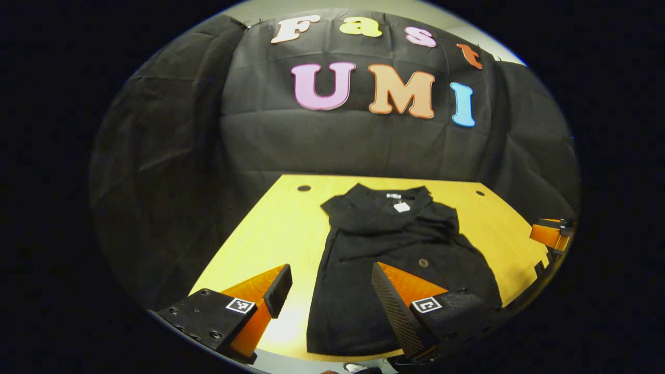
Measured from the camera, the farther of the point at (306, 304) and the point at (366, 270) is the point at (366, 270).
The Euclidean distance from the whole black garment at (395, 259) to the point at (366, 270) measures 7 centimetres.
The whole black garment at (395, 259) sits 29 centimetres from the camera.
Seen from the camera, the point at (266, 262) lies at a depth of 29 centimetres.
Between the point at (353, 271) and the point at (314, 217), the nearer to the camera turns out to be the point at (353, 271).
